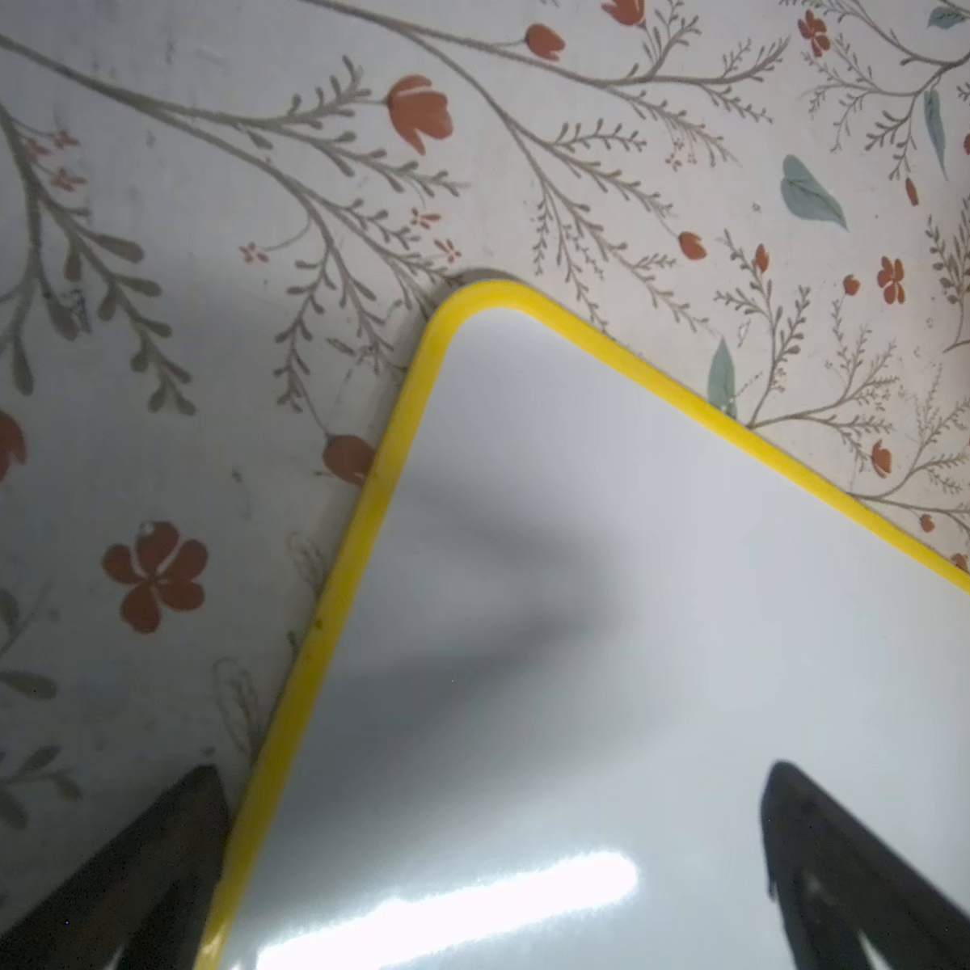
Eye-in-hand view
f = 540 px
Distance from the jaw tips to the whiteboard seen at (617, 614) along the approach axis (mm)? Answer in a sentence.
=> Along the tool axis, the whiteboard sits beyond the tool tip by 43 mm.
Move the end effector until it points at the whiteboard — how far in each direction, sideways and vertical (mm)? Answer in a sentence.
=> Aligning the claw with the whiteboard in the gripper's own frame takes 31 mm right and 1 mm up.
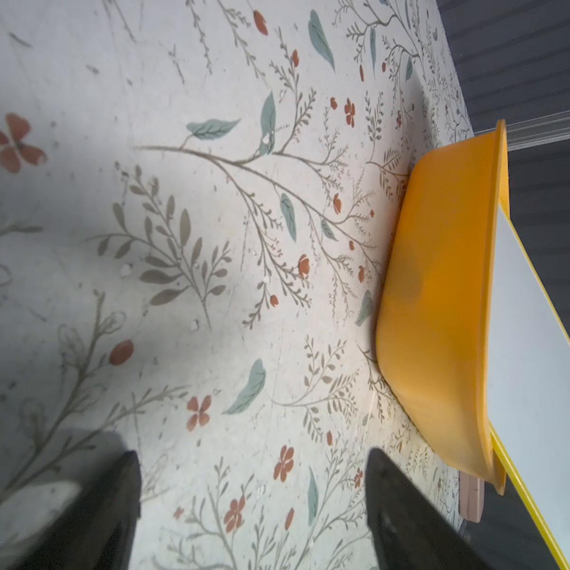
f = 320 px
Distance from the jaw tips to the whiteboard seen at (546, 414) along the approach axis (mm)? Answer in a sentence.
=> Along the tool axis, the whiteboard sits beyond the tool tip by 141 mm.
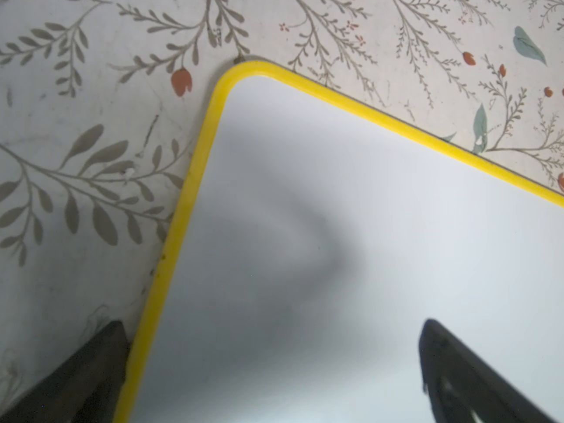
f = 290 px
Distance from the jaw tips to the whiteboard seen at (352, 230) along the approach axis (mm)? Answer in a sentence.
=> Along the tool axis, the whiteboard sits beyond the tool tip by 43 mm.
